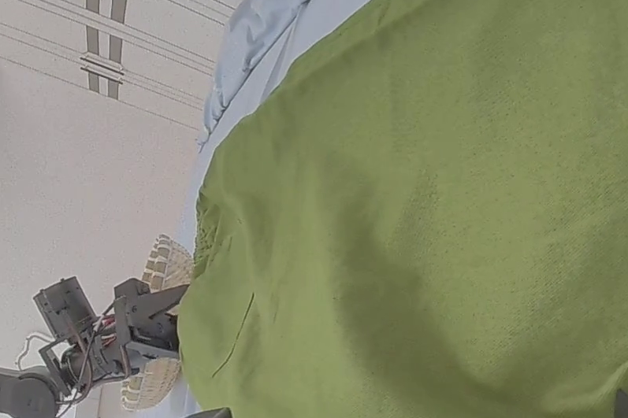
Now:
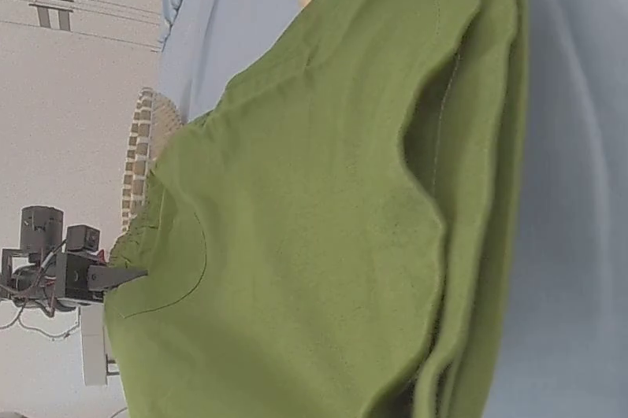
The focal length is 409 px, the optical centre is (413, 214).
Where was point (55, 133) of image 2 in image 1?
[89, 195]
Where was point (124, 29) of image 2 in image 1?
[172, 109]
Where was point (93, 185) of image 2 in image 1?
[120, 253]
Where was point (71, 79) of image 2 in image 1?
[113, 146]
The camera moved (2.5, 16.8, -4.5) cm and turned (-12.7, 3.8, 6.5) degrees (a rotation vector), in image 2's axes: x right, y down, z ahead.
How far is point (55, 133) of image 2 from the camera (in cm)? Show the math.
Match in image 1: (89, 195)
Lens distortion: too large to triangulate
Depth: about 203.5 cm
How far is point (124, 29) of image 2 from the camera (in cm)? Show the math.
Match in image 1: (172, 109)
Lens distortion: too large to triangulate
Depth: about 188.1 cm
